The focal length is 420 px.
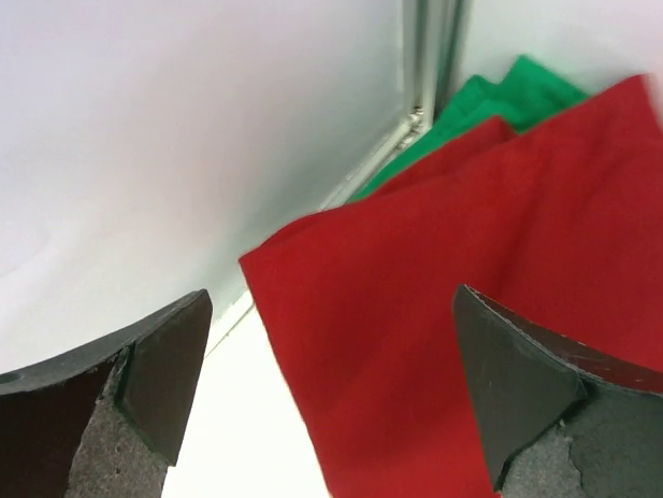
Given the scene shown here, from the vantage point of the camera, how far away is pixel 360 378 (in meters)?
0.228

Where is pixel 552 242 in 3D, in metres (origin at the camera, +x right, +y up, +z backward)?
(0.118, 0.003, -0.222)

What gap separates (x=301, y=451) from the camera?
26.0 centimetres

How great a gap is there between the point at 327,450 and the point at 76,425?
0.563 ft

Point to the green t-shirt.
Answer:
(502, 96)

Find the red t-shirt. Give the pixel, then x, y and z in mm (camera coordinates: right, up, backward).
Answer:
[415, 268], at (47, -11, -235)

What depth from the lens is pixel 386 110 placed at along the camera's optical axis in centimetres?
29.6

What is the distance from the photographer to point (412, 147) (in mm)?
293

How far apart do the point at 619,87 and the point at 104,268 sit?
0.873 ft

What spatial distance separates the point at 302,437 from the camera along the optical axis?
0.262m

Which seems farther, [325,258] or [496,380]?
[325,258]

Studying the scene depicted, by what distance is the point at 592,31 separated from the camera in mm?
207

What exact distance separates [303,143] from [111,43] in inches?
5.06

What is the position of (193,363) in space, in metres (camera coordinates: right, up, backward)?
(-0.043, -0.036, -0.132)

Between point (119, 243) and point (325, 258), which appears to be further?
point (325, 258)

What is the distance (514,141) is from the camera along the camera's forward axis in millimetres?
233

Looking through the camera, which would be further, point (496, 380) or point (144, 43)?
point (144, 43)

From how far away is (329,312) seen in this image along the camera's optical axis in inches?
9.23

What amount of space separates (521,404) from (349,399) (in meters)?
0.143
